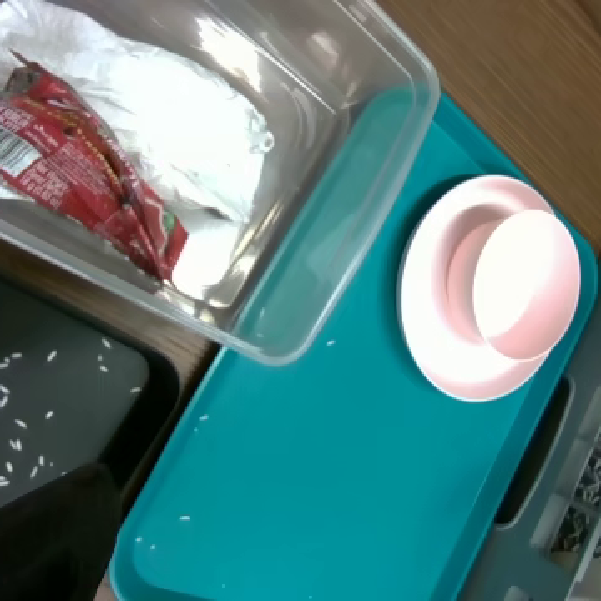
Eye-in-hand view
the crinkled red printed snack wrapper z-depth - 246 mm
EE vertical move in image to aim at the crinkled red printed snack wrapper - up
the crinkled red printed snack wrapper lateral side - left
